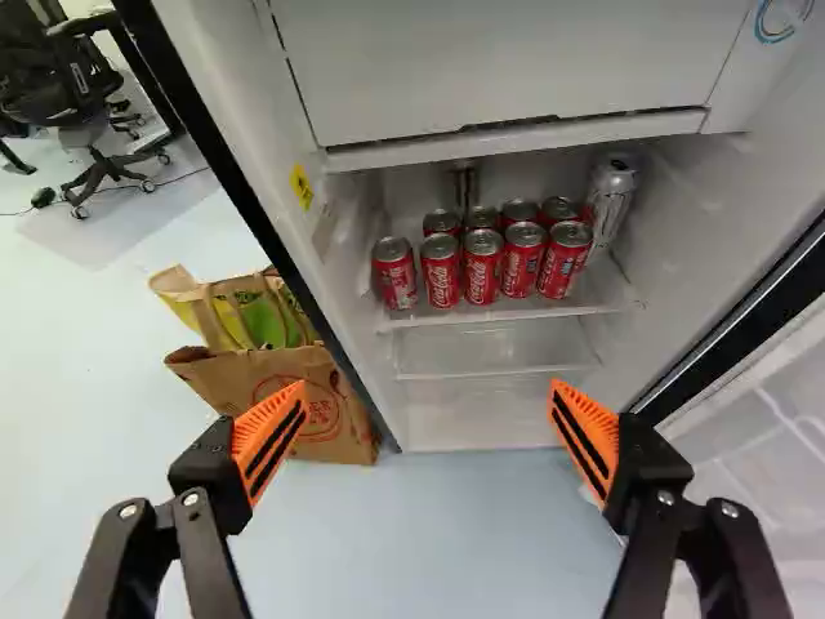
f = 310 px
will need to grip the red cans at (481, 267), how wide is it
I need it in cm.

4.6 cm

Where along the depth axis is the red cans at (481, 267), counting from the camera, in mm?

411 mm

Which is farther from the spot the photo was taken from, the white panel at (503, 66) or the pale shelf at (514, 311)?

the pale shelf

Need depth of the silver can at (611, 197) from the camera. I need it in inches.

16.1 in

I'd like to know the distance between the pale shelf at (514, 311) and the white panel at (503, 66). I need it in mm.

298 mm

